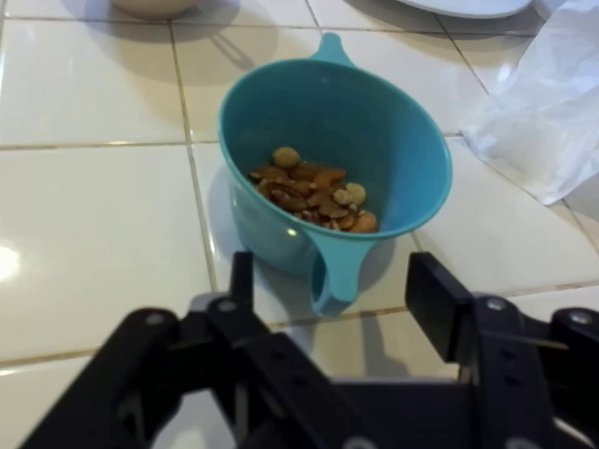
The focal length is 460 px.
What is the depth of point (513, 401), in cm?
8.0
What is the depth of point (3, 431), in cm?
16.1
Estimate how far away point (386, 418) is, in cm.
8.4
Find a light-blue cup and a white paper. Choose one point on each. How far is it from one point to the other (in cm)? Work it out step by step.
Light-blue cup: at (312, 105), depth ~ 22.1 cm
White paper: at (558, 126), depth ~ 28.7 cm
Offset in the image plane ~ 16.3 cm
Depth offset = 28.7 - 22.1 = 6.6 cm
Distance = sqrt(offset in the image plane**2 + depth offset**2) = sqrt(16.3**2 + 6.6**2) = 17.6 cm
